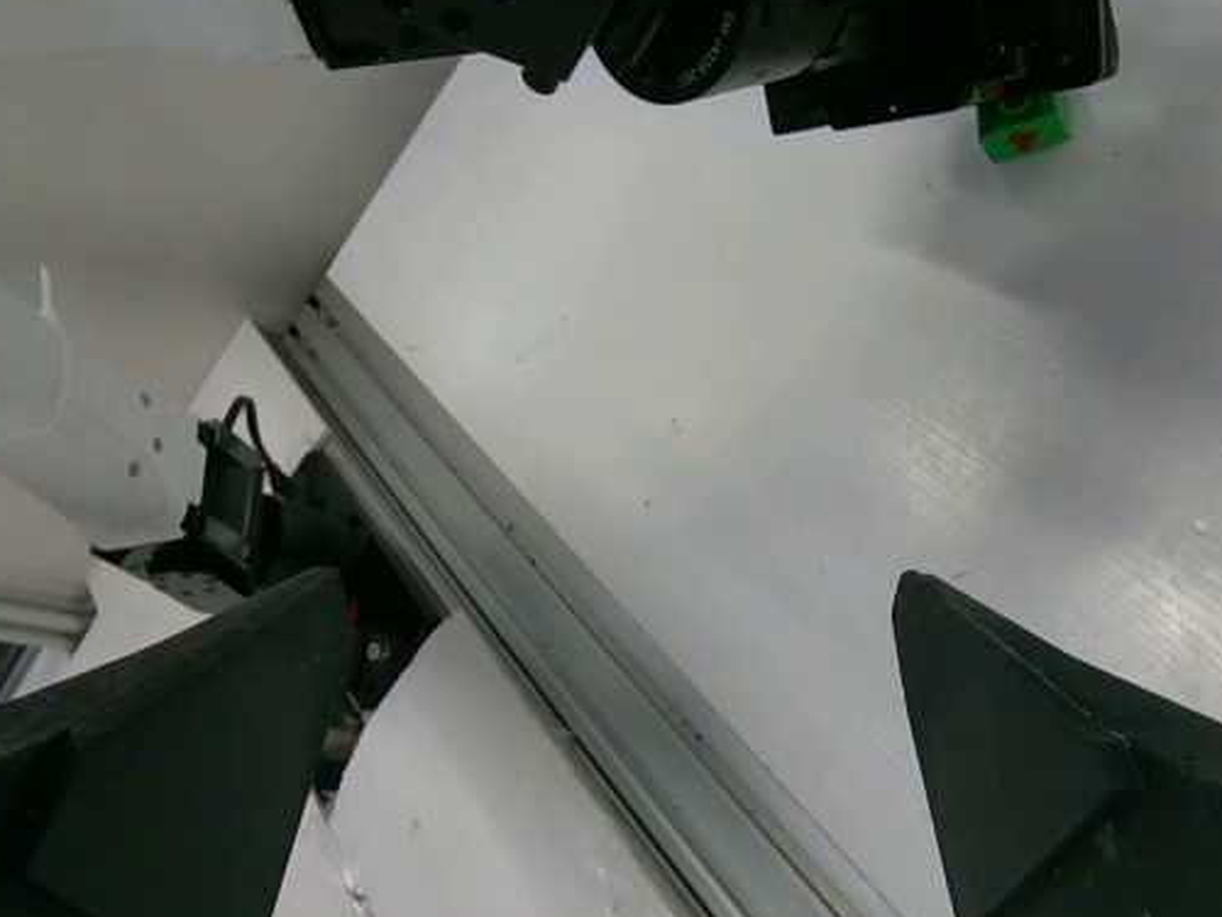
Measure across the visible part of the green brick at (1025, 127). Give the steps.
Actual size: about 3.4 cm
Edges: (978, 134), (1068, 122)
Apparent size = sqrt((1068 - 978)^2 + (134 - 122)^2) = 91 px
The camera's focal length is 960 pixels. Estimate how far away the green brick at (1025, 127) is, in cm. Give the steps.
Depth = focal length * actual size / apparent size = 960 * 3.4 / 91 = 35.9 cm
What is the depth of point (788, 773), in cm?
38.1
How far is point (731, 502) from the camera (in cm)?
43.9
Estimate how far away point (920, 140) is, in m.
0.43
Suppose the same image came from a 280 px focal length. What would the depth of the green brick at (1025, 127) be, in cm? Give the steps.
Depth = focal length * actual size / apparent size = 280 * 3.4 / 91 = 10.5 cm
